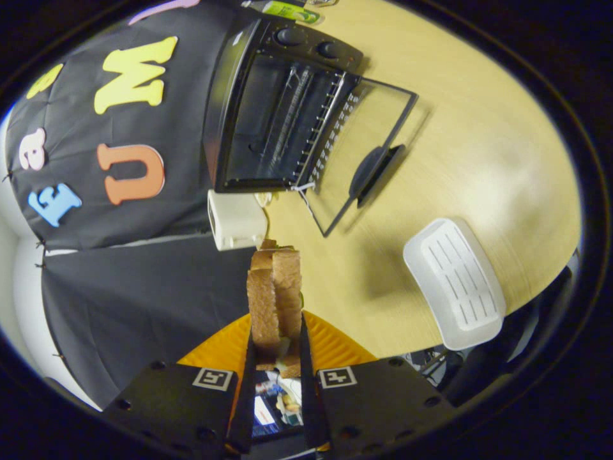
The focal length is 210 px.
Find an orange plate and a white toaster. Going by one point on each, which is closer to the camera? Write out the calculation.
Orange plate: pixel (338, 345), depth ≈ 9.1 cm
White toaster: pixel (235, 220), depth ≈ 54.0 cm
Comparison: 9.1 < 54.0
Closer: orange plate
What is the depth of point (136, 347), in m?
0.564
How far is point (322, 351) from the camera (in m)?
0.087
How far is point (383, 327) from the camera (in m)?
0.257
